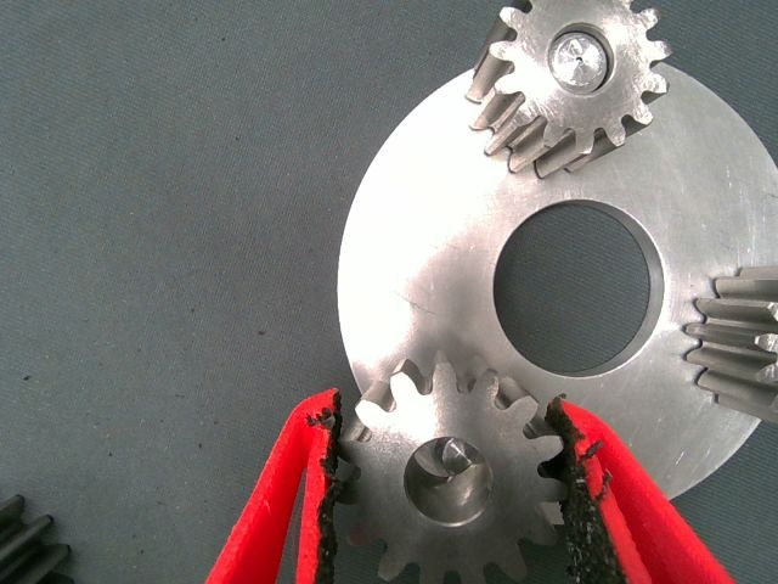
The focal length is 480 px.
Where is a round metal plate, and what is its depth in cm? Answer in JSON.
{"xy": [439, 207], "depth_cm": 13.2}
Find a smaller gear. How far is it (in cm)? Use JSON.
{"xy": [738, 333], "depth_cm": 11.9}
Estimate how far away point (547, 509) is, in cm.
8.3
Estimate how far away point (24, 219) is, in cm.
13.1
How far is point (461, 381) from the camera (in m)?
0.088
